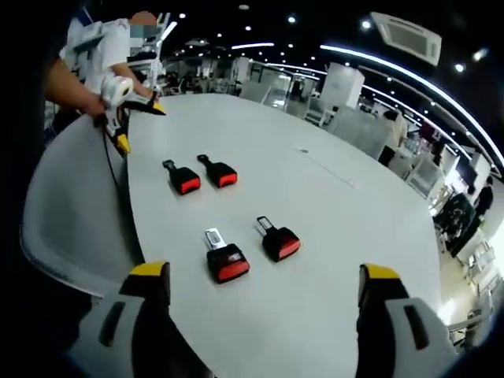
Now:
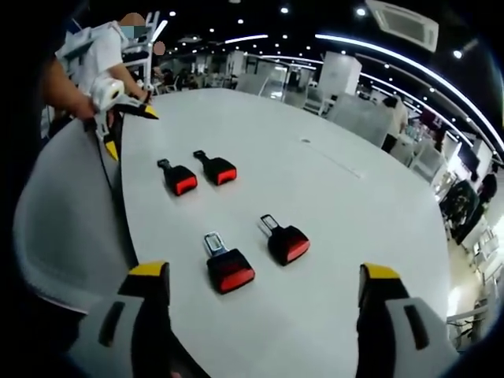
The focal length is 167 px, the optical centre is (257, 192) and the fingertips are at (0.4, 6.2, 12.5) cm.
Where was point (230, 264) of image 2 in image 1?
[227, 257]
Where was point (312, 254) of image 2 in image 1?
[303, 254]
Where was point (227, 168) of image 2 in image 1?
[228, 172]
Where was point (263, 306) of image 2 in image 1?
[256, 297]
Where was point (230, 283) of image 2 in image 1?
[227, 274]
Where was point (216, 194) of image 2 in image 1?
[217, 196]
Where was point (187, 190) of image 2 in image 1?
[191, 190]
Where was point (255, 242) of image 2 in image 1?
[251, 240]
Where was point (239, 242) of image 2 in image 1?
[236, 239]
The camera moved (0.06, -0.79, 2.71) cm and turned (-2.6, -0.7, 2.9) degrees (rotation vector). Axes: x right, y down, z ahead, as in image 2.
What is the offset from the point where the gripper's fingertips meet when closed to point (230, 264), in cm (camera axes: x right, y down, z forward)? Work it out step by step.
Match in image 1: (227, 257)
Lens distortion: too large to triangulate
Estimated depth: about 18.8 cm
Right of the camera: about -3.3 cm
Down from the camera: about 8.8 cm
From the fingertips = (right, down, depth) - fingertips = (-3.3, 8.8, 18.8) - (0.4, 6.2, 12.5) = (-3.7, 2.6, 6.3) cm
Between the fingers? no
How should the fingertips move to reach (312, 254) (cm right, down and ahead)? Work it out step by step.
Match in image 1: (303, 254)
Lens distortion: small
Corrected for the turn = (303, 254) rotated by (2.6, 0.7, -2.9) degrees = (307, 243)
Parallax in y = 243 - 254 = -11 px
Pixels from centre = 243 - 192 = 51 px
Depth = (focal length * move down - pixels from centre * move ahead) / parallax = (167 * (-0.79) - 51 * 2.71) / (-11) = (-131.93 - 138.21) / (-11) = -270.14 / (-11) = 24.6 cm
Right of the camera: about 8.9 cm
Down from the camera: about 10.0 cm
From the fingertips = (right, down, depth) - fingertips = (8.9, 10.0, 24.6) - (0.4, 6.2, 12.5) = (8.5, 3.8, 12.1) cm
Between the fingers? no
